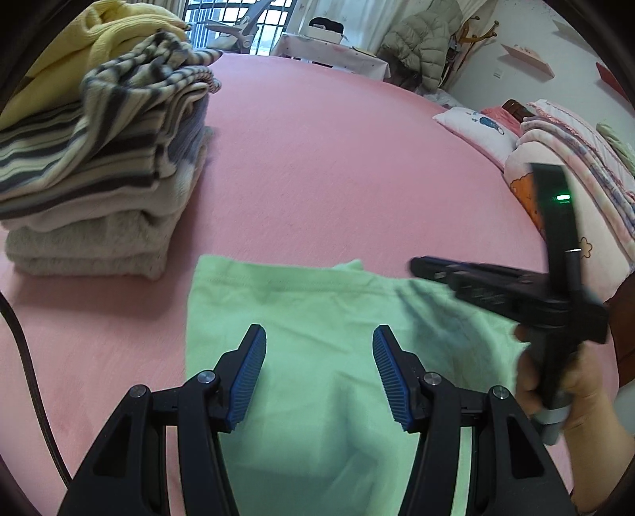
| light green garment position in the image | 318,314 |
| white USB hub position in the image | No white USB hub visible. |
